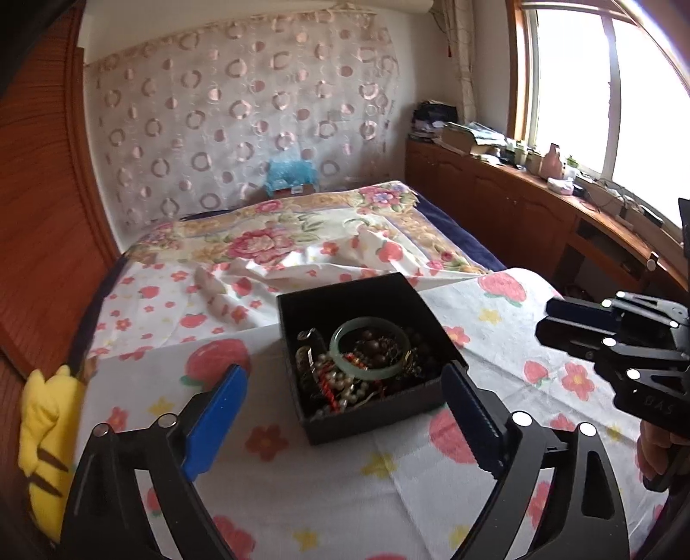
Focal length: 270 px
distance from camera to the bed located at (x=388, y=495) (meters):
0.15
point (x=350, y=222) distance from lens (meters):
1.10
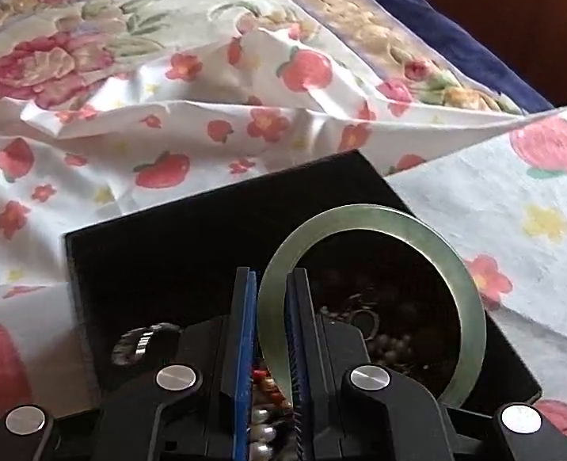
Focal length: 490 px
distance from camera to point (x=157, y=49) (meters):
0.85
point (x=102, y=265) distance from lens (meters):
0.18
